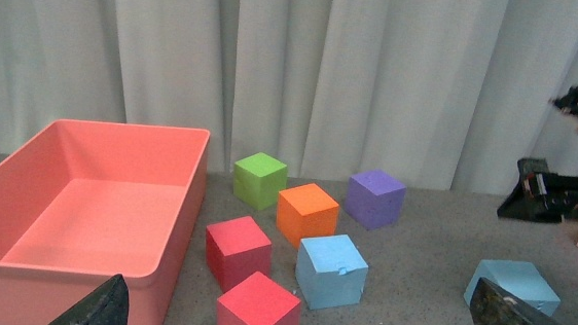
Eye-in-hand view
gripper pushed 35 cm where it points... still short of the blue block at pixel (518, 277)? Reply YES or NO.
NO

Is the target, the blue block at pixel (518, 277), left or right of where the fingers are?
right

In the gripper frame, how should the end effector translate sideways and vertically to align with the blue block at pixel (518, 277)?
27.3 cm to the right; 20.8 cm down

